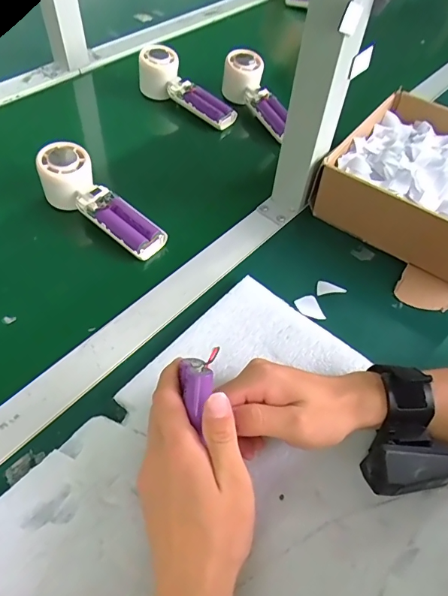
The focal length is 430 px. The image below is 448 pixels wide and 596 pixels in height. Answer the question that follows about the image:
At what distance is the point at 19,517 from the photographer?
29.7cm

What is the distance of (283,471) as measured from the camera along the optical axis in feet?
1.07

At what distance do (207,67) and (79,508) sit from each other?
92.0 centimetres

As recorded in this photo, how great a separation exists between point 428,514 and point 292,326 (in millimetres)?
181

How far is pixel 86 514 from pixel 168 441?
9.8 centimetres

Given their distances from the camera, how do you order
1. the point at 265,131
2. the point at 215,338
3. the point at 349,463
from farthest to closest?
1. the point at 265,131
2. the point at 215,338
3. the point at 349,463

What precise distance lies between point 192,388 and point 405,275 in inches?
11.44

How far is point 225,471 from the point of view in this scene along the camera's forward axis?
0.830ft

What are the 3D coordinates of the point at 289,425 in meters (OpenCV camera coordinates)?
(0.043, 0.084, 0.279)

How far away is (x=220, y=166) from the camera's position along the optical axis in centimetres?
67.0

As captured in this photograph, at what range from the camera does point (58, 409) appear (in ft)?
1.16

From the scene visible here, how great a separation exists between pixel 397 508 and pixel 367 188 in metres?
0.29

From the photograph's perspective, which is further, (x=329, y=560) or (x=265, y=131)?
(x=265, y=131)

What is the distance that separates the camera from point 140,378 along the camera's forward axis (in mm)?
365

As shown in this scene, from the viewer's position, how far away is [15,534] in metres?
0.29

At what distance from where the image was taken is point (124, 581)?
0.28 meters

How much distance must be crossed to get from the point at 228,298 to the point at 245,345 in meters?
0.05

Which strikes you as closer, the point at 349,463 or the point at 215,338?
the point at 349,463

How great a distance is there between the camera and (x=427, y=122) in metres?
0.54

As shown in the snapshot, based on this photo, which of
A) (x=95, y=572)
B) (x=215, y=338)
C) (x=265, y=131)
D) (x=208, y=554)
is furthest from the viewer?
(x=265, y=131)

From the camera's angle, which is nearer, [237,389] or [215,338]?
[237,389]

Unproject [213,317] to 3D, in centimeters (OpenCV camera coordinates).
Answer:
(-1.0, 1.9, 40.2)

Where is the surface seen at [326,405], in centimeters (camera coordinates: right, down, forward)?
(7.1, 7.5, 29.6)
